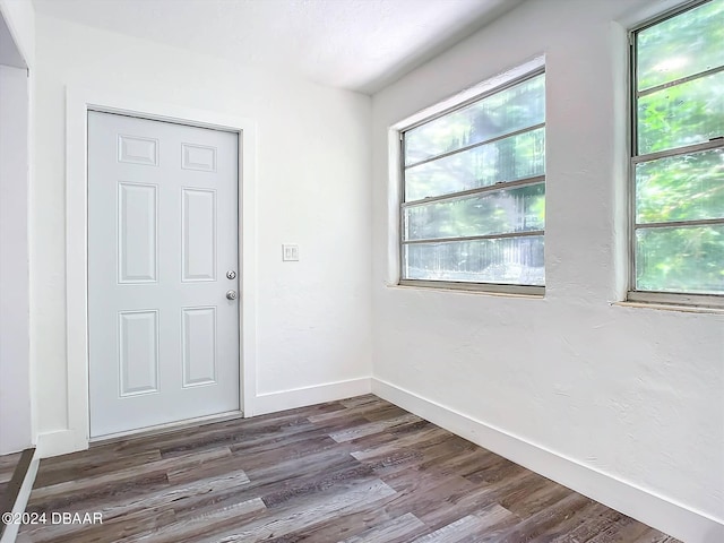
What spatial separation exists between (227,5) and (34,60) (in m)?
1.13

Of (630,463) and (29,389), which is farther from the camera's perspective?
(29,389)

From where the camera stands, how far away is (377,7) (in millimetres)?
2219

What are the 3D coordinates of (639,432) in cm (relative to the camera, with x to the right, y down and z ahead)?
(116, 68, 172)

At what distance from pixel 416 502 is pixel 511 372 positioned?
852 millimetres

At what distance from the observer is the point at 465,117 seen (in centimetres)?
272

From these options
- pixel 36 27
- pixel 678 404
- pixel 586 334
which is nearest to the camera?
pixel 678 404

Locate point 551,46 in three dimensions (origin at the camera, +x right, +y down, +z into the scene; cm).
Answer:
(95, -112, 206)

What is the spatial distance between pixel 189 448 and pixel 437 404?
157 cm

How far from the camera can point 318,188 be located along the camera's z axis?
126 inches

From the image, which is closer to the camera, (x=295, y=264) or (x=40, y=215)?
(x=40, y=215)

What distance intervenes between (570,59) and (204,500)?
270 centimetres

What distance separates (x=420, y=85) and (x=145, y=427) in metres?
2.95

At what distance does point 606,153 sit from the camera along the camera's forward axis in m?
1.83

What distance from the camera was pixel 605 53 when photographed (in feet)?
6.01

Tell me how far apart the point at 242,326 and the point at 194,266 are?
1.74 ft

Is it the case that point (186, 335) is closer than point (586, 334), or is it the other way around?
point (586, 334)

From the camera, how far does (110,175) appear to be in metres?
2.54

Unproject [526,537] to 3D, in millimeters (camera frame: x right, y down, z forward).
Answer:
(652, 1056, 1628)

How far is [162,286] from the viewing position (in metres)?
2.70

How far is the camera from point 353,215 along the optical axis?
3391 mm

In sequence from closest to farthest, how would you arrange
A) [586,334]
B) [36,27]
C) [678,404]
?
[678,404]
[586,334]
[36,27]

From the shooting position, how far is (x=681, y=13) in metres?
1.67
